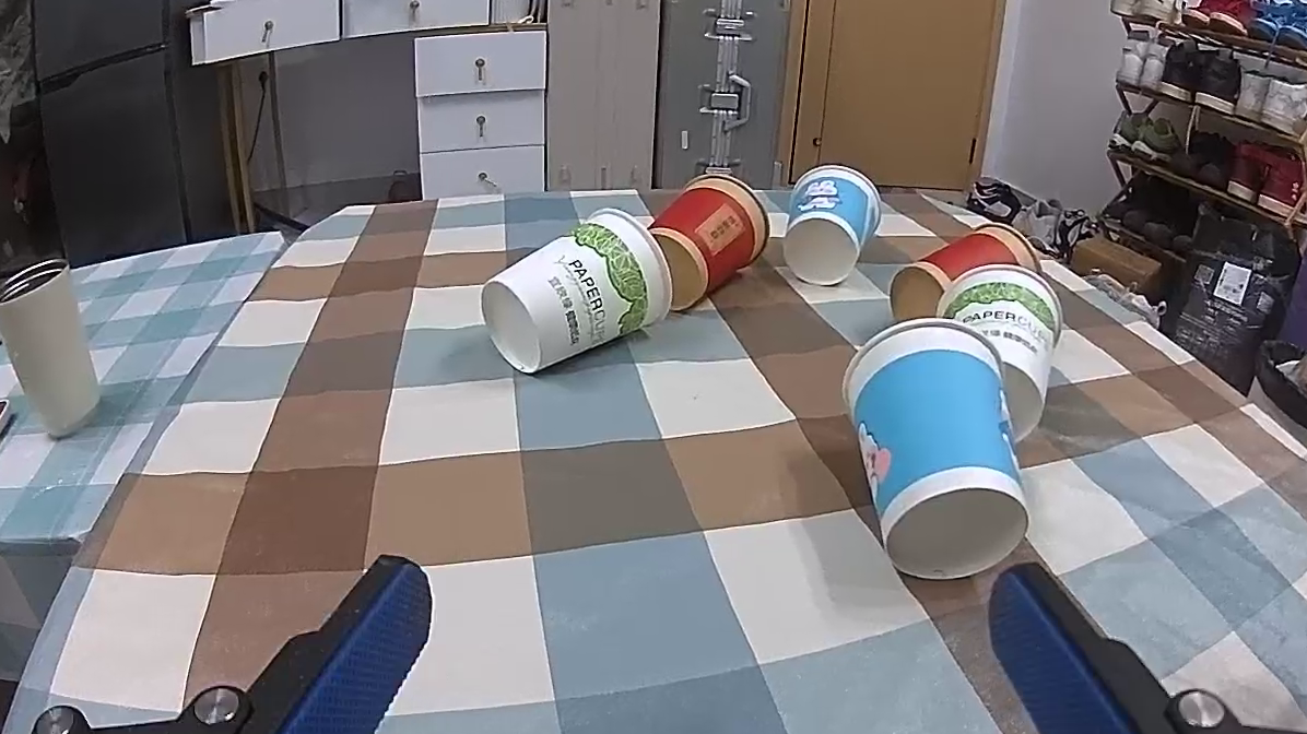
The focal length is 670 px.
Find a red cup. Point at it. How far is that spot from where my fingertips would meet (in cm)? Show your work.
Where the fingertips would meet: pixel (708, 547), depth ≈ 13.1 cm
Red cup: pixel (710, 233), depth ≈ 46.5 cm
Ahead = object depth - fingertip depth = 46.5 - 13.1 = 33.4 cm
Right of the fingertips ≈ 0.1 cm
Down from the fingertips ≈ -13.2 cm
Total distance = sqrt(ahead^2 + right^2 + down^2) = sqrt(33.4^2 + 0.1^2 + (-13.2)^2) = 35.9 cm
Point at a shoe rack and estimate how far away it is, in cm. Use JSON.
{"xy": [1117, 158], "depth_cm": 197.7}
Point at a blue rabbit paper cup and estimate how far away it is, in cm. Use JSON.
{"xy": [922, 390], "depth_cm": 26.7}
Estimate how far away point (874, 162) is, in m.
2.74
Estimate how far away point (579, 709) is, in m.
0.20
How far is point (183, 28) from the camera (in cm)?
132.3
